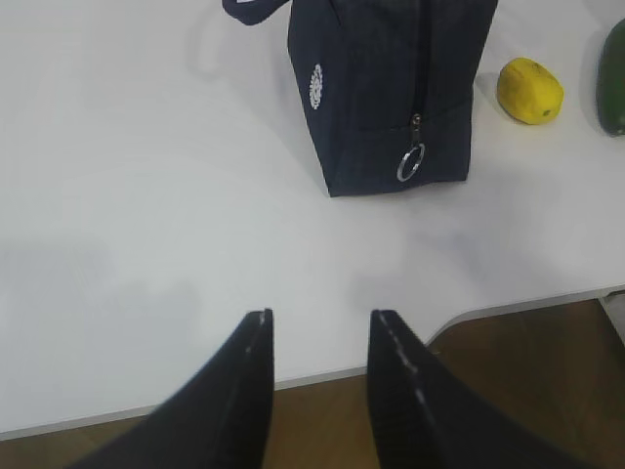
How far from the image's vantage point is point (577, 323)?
38.40 inches

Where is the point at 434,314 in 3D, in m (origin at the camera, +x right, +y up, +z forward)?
(0.087, -0.069, 0.346)

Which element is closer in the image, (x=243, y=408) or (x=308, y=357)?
(x=243, y=408)

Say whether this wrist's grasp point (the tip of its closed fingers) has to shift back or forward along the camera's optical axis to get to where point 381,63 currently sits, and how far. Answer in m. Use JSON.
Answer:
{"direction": "forward", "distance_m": 0.180}

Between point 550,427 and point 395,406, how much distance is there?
0.949 metres

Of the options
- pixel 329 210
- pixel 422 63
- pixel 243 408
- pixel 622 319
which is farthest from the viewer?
pixel 622 319

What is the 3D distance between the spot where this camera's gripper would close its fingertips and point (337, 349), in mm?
218

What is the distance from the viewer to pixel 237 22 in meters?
0.546

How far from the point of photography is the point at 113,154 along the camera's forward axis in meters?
0.431

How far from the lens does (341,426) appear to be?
2.640 ft

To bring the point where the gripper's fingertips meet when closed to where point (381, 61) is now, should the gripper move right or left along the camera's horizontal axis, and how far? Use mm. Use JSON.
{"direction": "right", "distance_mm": 40}

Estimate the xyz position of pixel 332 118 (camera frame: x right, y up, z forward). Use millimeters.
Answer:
(14, 72, 349)

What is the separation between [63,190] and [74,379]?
16.7 cm

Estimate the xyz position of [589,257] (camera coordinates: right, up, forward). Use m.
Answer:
(0.213, -0.030, 0.373)

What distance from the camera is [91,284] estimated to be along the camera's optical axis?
0.358 m

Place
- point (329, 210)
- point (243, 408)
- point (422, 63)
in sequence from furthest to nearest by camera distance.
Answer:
point (329, 210), point (422, 63), point (243, 408)

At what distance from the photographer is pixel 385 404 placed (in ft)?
0.324

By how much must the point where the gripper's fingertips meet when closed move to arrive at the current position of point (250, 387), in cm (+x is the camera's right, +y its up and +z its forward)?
(-1.4, 0.5, -3.5)

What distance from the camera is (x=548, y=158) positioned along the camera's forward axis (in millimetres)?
429

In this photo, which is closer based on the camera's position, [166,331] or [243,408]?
[243,408]

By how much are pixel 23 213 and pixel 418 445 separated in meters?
0.410

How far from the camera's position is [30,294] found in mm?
353

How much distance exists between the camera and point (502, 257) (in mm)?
372

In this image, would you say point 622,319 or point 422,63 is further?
point 622,319

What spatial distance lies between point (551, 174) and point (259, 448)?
0.396m

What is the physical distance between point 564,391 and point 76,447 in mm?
884
